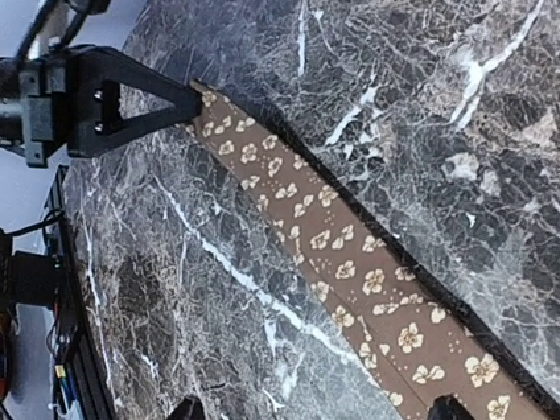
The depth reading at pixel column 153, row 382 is 31.7 centimetres.
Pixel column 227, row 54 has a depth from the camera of 32.8 centimetres.
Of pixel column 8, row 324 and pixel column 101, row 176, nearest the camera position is pixel column 101, row 176.
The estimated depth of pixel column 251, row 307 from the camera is 25.1 centimetres.
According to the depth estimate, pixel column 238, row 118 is 27.1 centimetres from the camera.
